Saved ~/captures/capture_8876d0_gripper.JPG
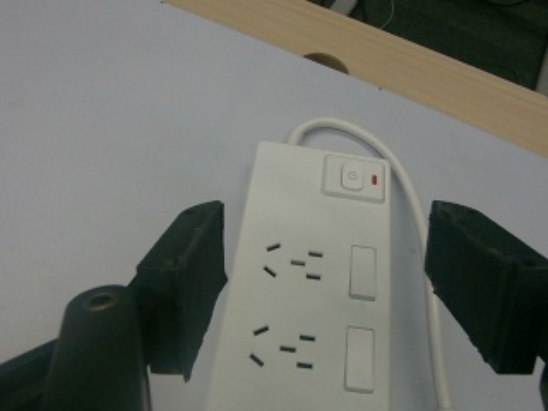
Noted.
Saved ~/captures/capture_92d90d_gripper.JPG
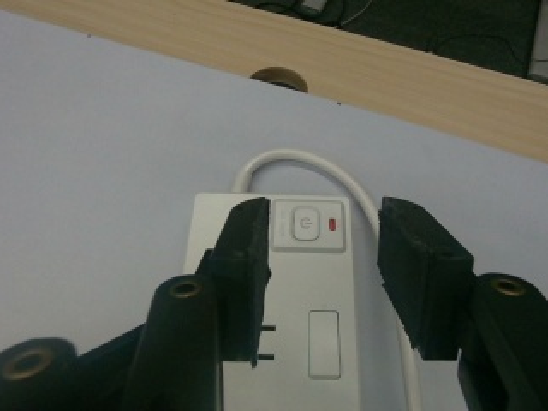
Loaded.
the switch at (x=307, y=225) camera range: 191 millimetres
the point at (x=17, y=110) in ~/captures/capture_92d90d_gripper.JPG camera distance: 262 millimetres
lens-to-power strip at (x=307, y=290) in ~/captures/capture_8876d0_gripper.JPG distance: 192 millimetres
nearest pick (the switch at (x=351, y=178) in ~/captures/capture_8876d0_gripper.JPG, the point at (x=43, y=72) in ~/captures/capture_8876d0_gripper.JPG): The switch at (x=351, y=178) in ~/captures/capture_8876d0_gripper.JPG
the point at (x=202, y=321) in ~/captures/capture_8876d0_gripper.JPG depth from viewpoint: 80 millimetres
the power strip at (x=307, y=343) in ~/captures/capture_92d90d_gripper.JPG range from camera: 168 millimetres
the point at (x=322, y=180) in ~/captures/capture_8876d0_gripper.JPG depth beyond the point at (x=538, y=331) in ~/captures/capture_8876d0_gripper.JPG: 155 millimetres
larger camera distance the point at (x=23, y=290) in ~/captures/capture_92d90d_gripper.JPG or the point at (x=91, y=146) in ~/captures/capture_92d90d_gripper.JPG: The point at (x=91, y=146) in ~/captures/capture_92d90d_gripper.JPG
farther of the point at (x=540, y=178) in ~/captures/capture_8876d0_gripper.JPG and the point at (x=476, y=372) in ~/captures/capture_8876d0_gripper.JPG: The point at (x=540, y=178) in ~/captures/capture_8876d0_gripper.JPG
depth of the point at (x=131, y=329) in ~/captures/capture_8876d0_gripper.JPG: 61 millimetres
